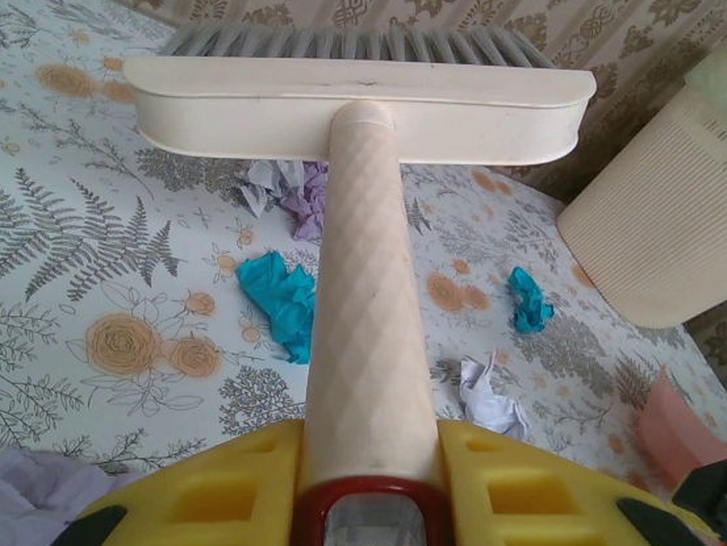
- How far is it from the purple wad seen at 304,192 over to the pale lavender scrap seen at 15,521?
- 30.4cm.
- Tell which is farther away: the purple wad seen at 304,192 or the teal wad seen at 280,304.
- The purple wad.
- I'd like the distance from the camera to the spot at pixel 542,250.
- 66.0cm.
